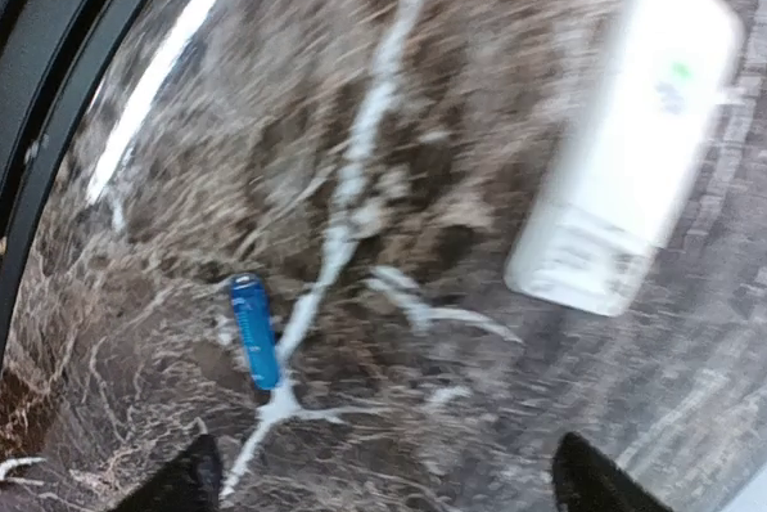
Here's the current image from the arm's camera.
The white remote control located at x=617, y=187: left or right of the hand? right
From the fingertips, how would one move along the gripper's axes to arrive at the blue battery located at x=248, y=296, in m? 0.045 to the left, 0.011 up and 0.054 forward
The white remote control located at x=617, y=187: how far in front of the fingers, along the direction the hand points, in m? 0.070
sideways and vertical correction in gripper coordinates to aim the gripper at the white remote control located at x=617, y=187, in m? 0.079 to the right and 0.044 up
